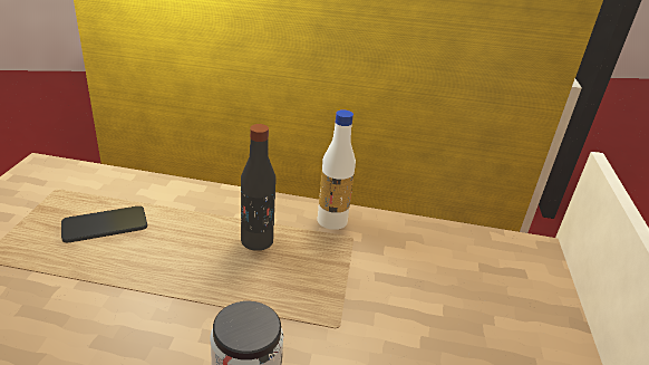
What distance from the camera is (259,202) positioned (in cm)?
87.5

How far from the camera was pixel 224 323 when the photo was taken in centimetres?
61.6

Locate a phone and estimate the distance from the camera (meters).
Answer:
(103,223), 0.942 meters

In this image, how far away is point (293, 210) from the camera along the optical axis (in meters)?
1.050

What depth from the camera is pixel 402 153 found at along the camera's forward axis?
1.317 m

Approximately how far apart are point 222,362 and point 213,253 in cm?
33.5

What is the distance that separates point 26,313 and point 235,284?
32.3cm

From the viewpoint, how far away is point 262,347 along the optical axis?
0.591m

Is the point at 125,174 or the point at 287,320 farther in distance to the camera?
the point at 125,174

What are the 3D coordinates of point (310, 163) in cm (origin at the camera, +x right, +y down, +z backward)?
(-3.9, -4.9, -137.3)

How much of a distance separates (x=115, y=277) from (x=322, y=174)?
40.4cm

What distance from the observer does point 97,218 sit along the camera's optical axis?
0.954 meters

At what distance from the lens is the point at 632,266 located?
75.4 cm

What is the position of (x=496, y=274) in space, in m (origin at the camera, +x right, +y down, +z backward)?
(0.302, 0.162, -0.942)

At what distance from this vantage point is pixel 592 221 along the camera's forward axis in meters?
0.906

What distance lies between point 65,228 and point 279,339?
1.739ft
